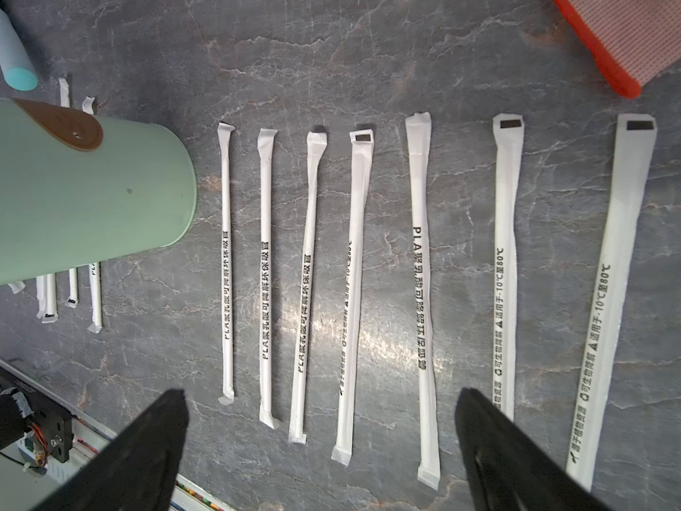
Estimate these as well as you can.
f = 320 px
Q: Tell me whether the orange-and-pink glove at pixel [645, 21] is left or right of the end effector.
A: Going by the photo, right.
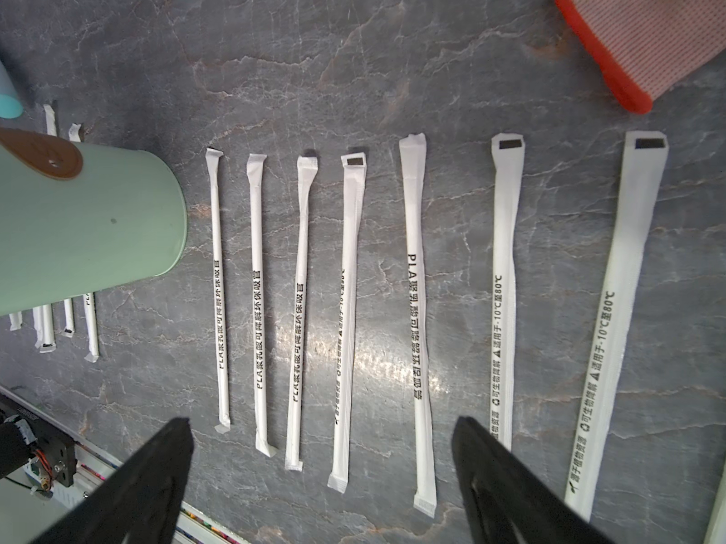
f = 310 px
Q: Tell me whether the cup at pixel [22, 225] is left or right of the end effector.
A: Going by the photo, left.
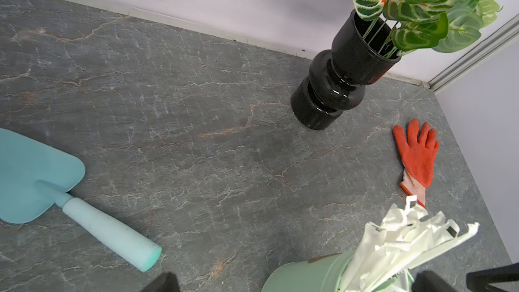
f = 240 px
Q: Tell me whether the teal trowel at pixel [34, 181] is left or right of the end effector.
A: Going by the photo, left.
